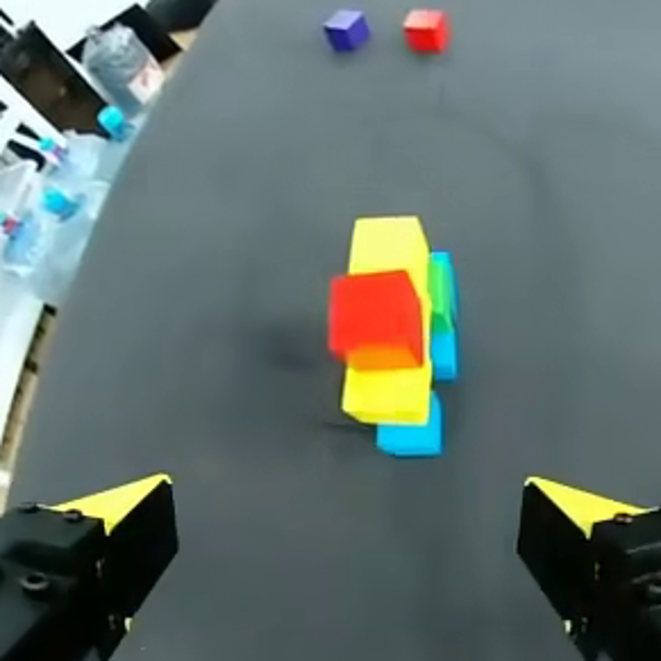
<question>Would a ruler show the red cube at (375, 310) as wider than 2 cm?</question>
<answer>Yes.</answer>
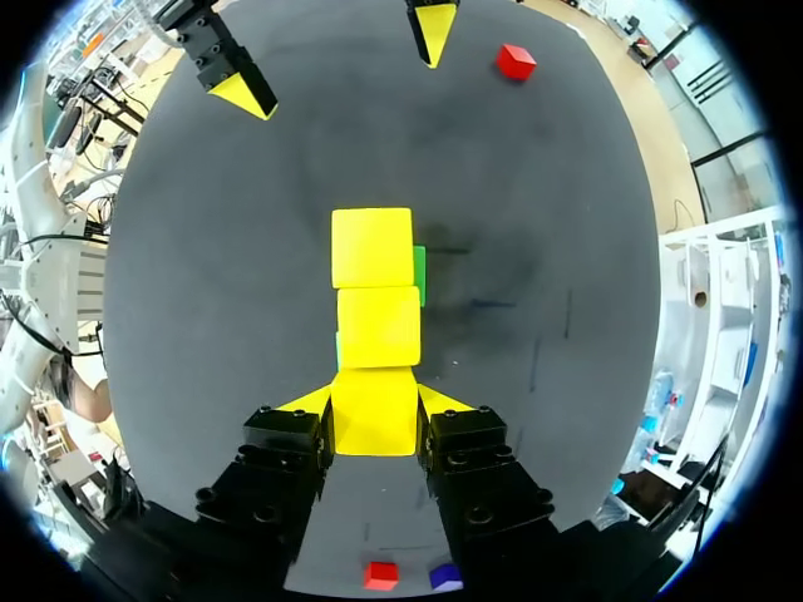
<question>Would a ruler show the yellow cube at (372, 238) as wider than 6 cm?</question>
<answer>No.</answer>
